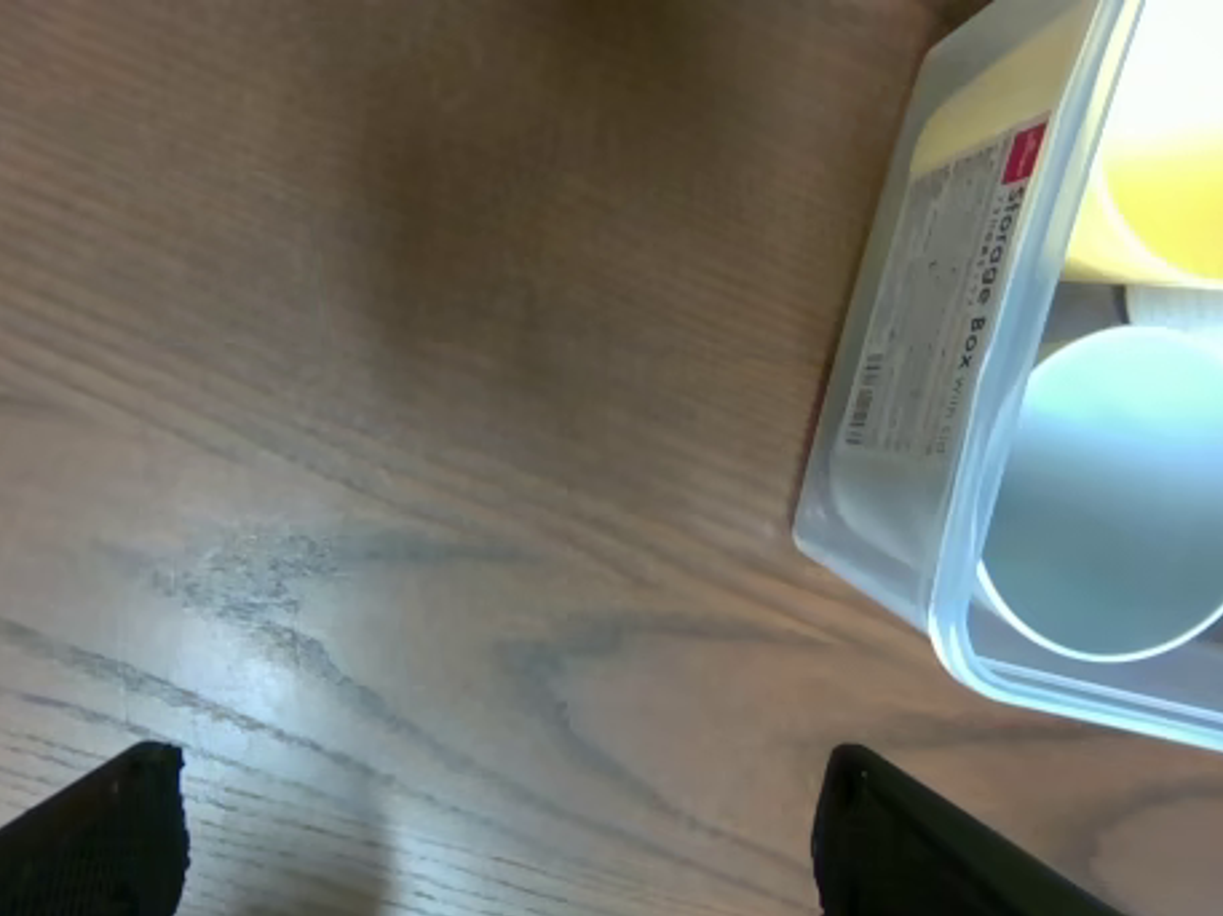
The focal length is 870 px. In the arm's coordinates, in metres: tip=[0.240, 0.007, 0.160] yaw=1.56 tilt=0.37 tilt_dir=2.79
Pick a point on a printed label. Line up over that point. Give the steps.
Printed label: at (954, 239)
Where the gripper would land: (412, 532)
Error right in the image ≈ 0.127 m
Error up in the image ≈ 0.081 m
Image right, in the arm's axes = (cos(yaw), sin(yaw)) = (cos(1.56), sin(1.56)) = (0.011, 1.000)
Image up, in the arm's axes = (-sin(yaw), cos(yaw)) = (-1.000, 0.011)
Move = error right · image right + error up · image up = 0.127 · (0.011, 1.000) + 0.081 · (-1.000, 0.011) = (-0.080, 0.128) m
Goal = tip + move = (0.240, 0.007) + (-0.080, 0.128) = (0.160, 0.135) m
Length of the move = √((-0.080)² + 0.128²) = 0.151 m
Already lined up (within 0.02 m)? 0.151 ≥ 0.02, so no
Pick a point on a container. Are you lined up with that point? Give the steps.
Container: at (959, 303)
Where the gripper would land: (412, 532)
Error right in the image ≈ 0.120 m
Error up in the image ≈ 0.064 m
Image right, in the arm's axes = (cos(yaw), sin(yaw)) = (cos(1.56), sin(1.56)) = (0.011, 1.000)
Image up, in the arm's axes = (-sin(yaw), cos(yaw)) = (-1.000, 0.011)
Move = error right · image right + error up · image up = 0.120 · (0.011, 1.000) + 0.064 · (-1.000, 0.011) = (-0.063, 0.121) m
Goal = tip + move = (0.240, 0.007) + (-0.063, 0.121) = (0.177, 0.128) m
Length of the move = √((-0.063)² + 0.121²) = 0.136 m
Lined up (within 0.02 m)? 0.136 ≥ 0.02, so no
